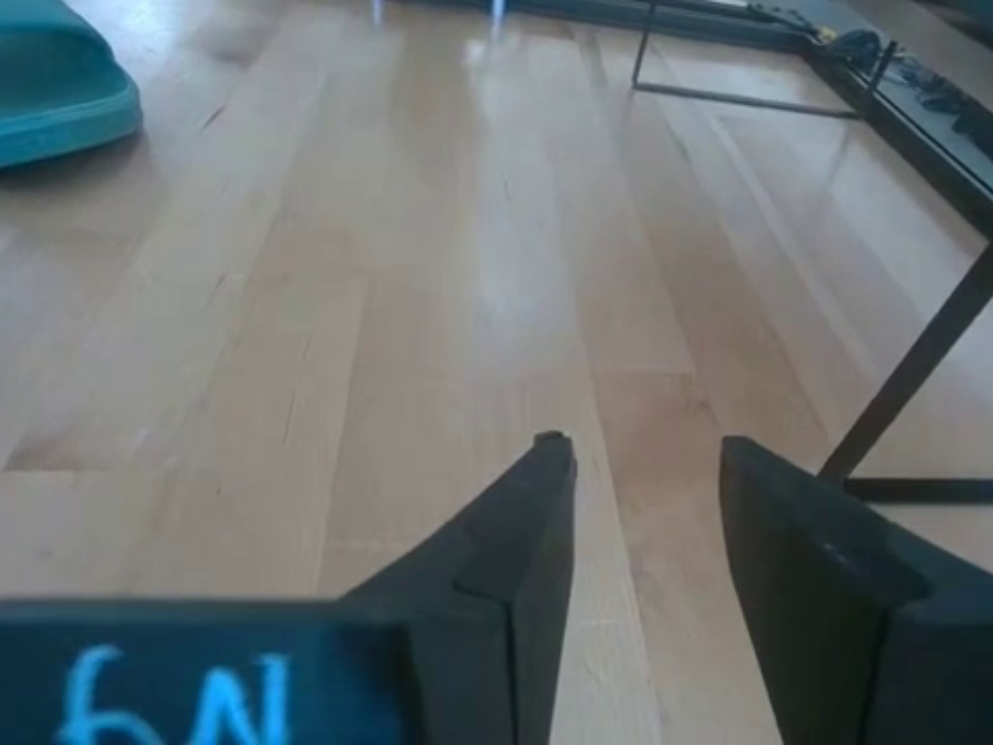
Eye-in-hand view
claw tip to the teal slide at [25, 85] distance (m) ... 0.36
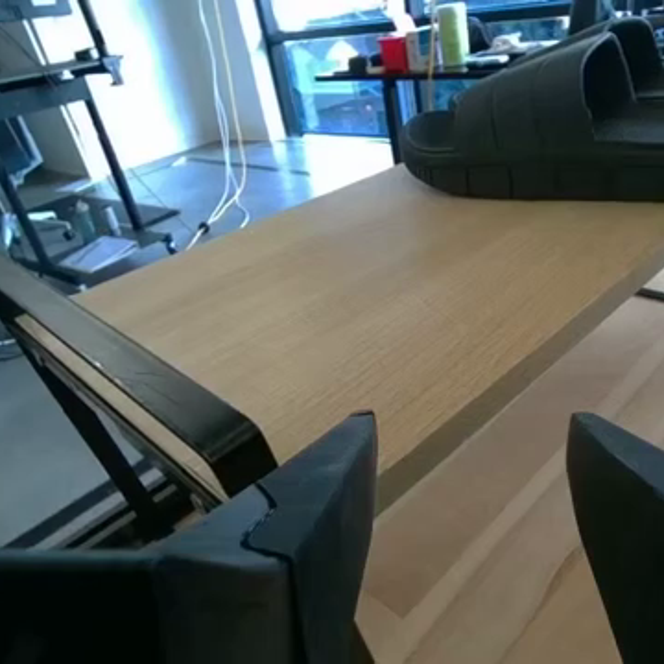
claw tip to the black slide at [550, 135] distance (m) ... 0.21
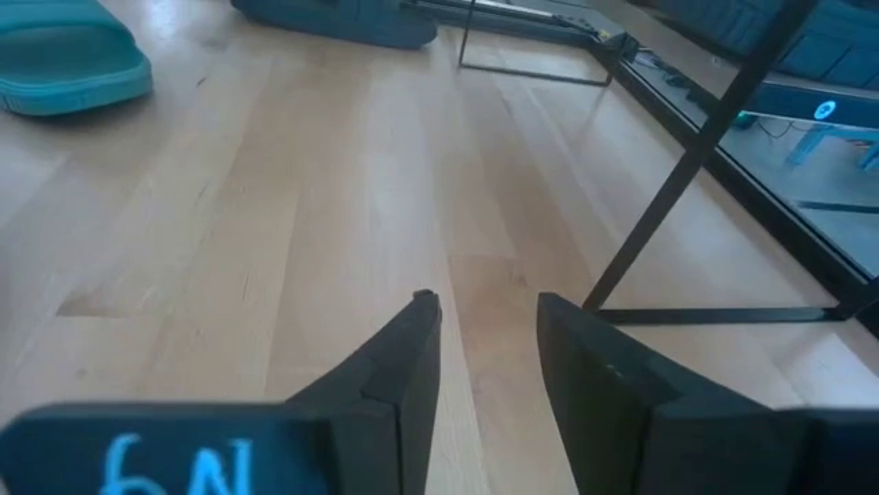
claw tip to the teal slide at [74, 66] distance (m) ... 0.36
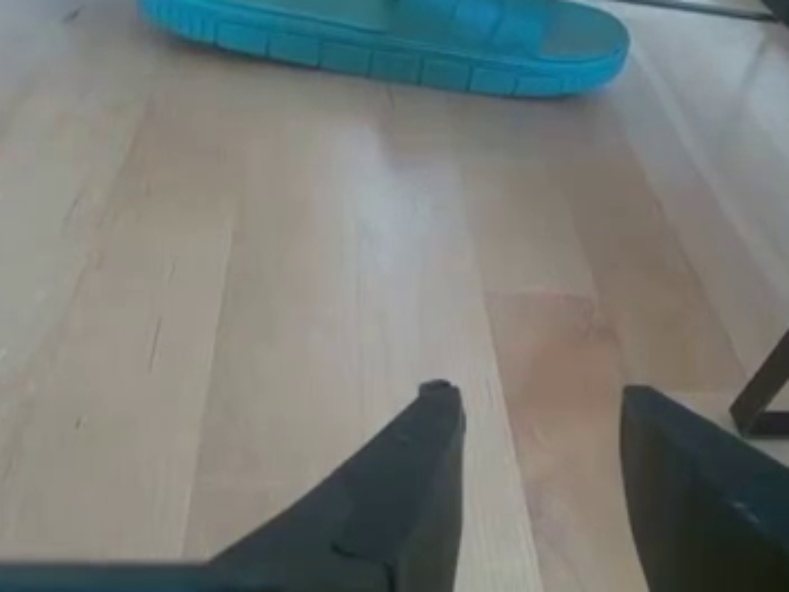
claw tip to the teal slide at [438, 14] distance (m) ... 0.31
